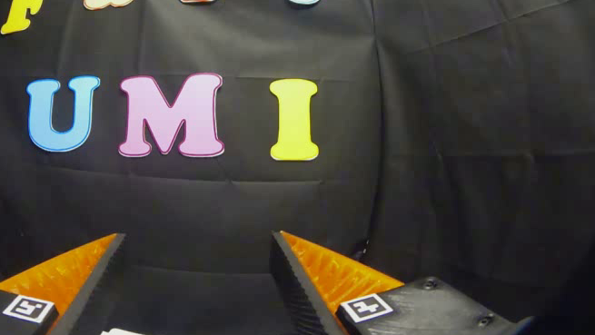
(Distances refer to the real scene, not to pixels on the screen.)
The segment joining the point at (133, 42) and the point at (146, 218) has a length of 74.6 cm.
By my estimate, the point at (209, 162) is 92.8 cm from the camera.
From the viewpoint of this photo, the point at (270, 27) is 94.3 cm away.
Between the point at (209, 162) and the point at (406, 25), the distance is 88.4 cm.
